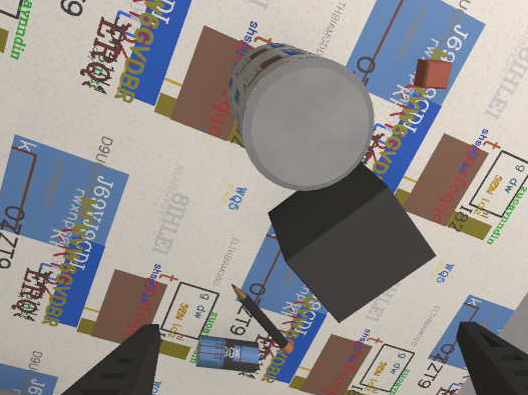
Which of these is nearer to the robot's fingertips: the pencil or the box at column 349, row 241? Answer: box
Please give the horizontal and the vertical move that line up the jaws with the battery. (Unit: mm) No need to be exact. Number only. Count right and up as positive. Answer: -36, -225
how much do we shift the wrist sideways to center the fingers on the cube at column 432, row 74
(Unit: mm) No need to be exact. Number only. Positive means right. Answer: +110
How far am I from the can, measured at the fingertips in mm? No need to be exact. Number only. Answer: 147
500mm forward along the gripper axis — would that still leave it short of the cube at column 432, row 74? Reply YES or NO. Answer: NO
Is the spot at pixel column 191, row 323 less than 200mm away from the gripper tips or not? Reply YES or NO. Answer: NO
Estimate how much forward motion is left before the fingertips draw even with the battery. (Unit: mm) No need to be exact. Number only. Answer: 216
